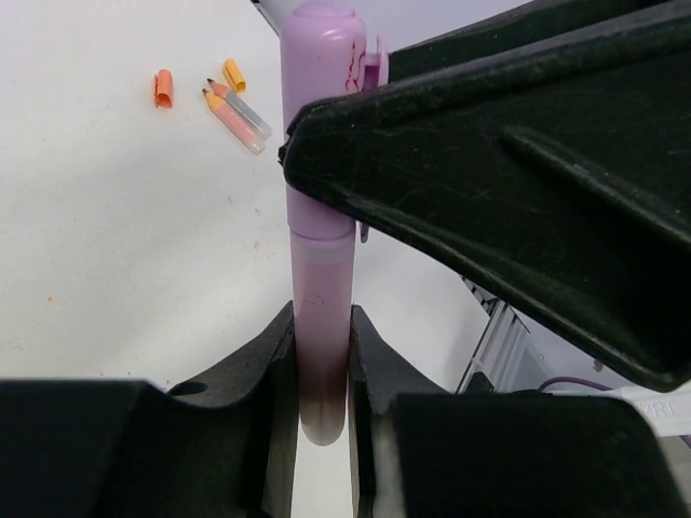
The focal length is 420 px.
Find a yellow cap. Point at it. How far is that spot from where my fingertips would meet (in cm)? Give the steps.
Where the fingertips would meet: at (327, 312), depth ≈ 14.9 cm
Yellow cap: at (231, 72), depth ≈ 56.3 cm
Ahead = object depth - fingertip depth = 56.3 - 14.9 = 41.4 cm
Right of the fingertips ≈ -14.5 cm
Down from the fingertips ≈ -27.1 cm
Distance = sqrt(ahead^2 + right^2 + down^2) = sqrt(41.4^2 + (-14.5)^2 + (-27.1)^2) = 51.6 cm
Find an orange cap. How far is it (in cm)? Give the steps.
Location: (164, 80)
Edges: (163, 69), (163, 106)
Size in pixels = 106 - 69 = 37 px
Actual size ≈ 4.2 cm
Distance = focal length * actual size / size in pixels = 420 * 4.2 / 37 = 47.7 cm
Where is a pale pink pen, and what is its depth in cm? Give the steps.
Location: (219, 107)
Edges: (203, 89), (262, 151)
Size in pixels = sqrt((262 - 203)^2 + (151 - 89)^2) = 86 px
Actual size ≈ 10.6 cm
Distance = focal length * actual size / size in pixels = 420 * 10.6 / 86 = 51.8 cm
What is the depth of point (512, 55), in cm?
6.1
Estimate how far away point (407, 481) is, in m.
0.03
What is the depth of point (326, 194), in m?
0.07
